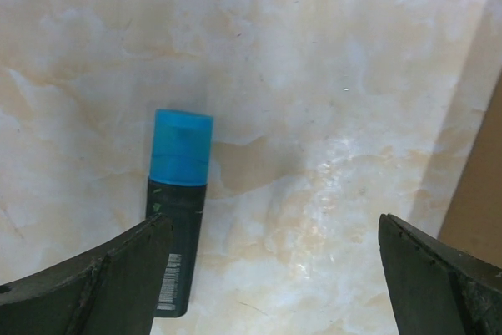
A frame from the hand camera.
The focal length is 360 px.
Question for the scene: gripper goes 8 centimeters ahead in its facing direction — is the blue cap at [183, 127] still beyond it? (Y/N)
N

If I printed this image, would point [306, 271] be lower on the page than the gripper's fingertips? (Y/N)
Y.

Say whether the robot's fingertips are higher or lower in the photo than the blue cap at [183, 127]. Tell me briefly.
The robot's fingertips are lower in the photo.

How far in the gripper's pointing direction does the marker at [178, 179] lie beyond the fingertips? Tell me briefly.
Roughly 2.4 centimeters ahead of the tips.

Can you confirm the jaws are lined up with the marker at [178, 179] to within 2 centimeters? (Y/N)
N

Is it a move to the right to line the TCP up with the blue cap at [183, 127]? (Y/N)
N

